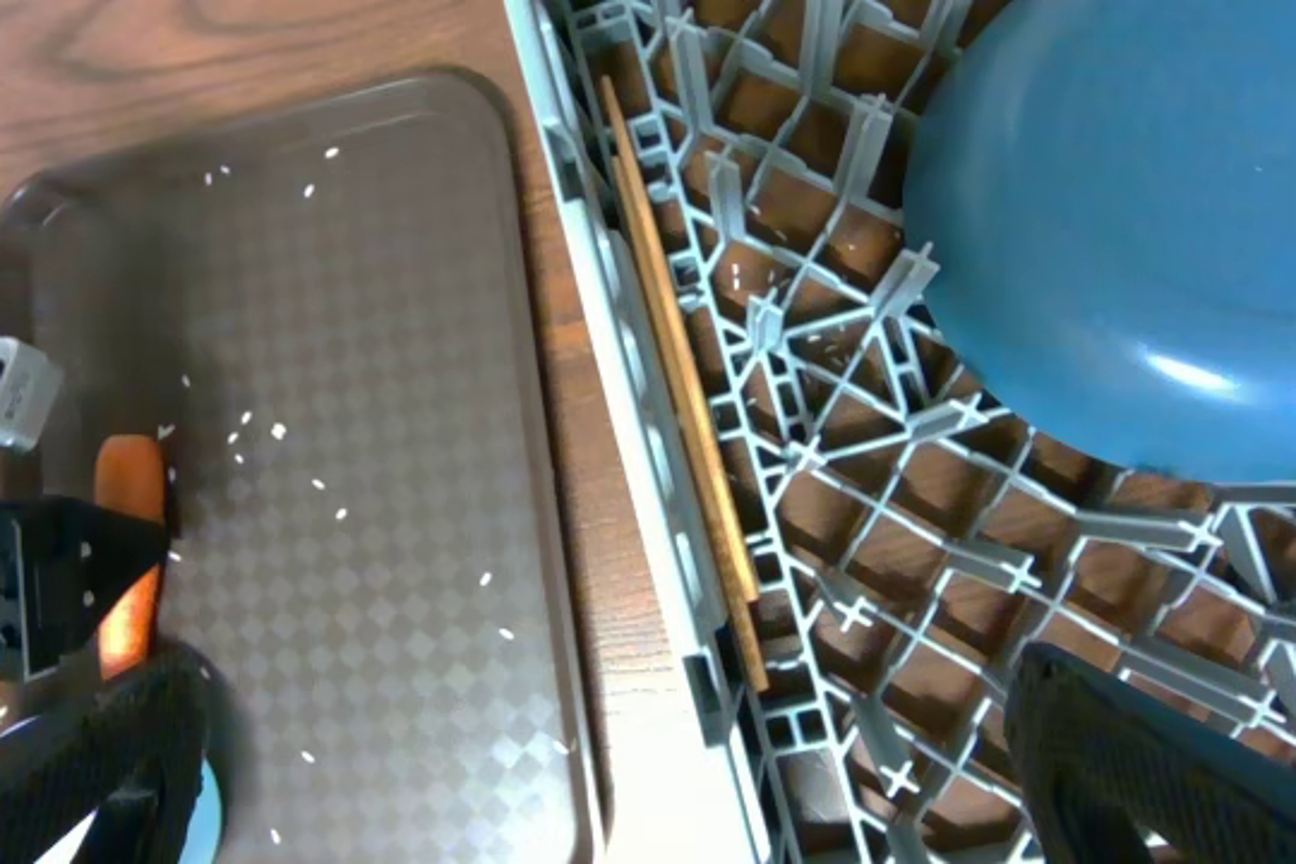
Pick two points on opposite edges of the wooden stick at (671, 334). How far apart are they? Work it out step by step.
Real size ≈ 27.4 cm
Edges: (603, 81), (767, 688)
Size in the image = √((767 - 603)² + (688 - 81)²) = 629 px
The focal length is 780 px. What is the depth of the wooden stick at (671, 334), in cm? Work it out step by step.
Distance from the camera = focal length · real size / size in the image = 780 · 27.4 / 629 = 34.0 cm
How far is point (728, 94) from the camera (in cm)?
36.0
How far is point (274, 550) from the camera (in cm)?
38.7
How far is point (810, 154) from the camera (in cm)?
34.9
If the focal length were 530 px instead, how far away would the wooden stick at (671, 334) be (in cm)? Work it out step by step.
Distance from the camera = focal length · real size / size in the image = 530 · 27.4 / 629 = 23.1 cm
